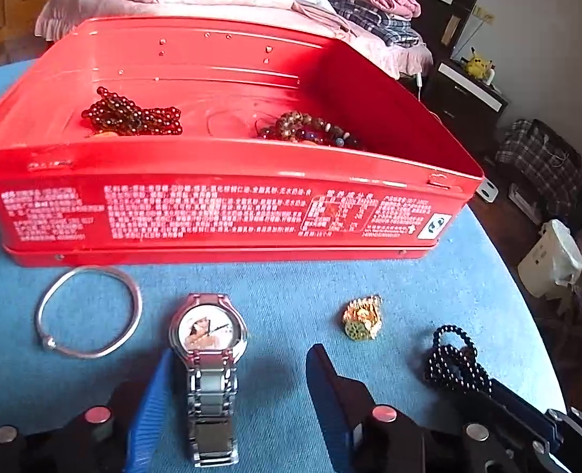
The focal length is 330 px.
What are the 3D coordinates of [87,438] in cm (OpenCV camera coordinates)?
(-4.4, 4.5, 5.2)

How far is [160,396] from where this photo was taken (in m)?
0.085

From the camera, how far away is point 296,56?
0.980 feet

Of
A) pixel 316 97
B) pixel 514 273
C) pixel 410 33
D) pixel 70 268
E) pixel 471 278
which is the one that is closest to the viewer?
pixel 70 268

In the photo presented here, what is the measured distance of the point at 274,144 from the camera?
11.1cm

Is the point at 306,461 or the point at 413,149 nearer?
the point at 306,461

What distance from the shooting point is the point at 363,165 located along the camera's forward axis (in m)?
0.128

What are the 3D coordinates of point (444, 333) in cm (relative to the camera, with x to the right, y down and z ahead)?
(8.9, 5.2, 16.6)

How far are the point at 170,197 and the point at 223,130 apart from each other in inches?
5.39

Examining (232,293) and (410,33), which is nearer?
(232,293)

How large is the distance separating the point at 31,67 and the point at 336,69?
26.7 cm

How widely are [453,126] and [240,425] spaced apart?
218.1 centimetres

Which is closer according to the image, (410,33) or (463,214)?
(463,214)

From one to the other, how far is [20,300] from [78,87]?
0.190 meters

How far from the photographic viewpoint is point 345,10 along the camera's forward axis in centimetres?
144.0

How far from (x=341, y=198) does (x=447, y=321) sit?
3.99 inches

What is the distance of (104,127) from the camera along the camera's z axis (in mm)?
193

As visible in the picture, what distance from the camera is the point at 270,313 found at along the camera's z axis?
5.64 inches

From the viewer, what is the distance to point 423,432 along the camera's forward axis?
0.068 meters

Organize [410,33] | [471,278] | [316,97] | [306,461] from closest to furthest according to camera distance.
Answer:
1. [306,461]
2. [471,278]
3. [316,97]
4. [410,33]

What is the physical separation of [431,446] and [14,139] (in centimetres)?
20.1

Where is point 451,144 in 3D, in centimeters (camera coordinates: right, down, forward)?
(10.2, -5.8, 18.2)

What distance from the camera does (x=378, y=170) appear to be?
5.19 inches
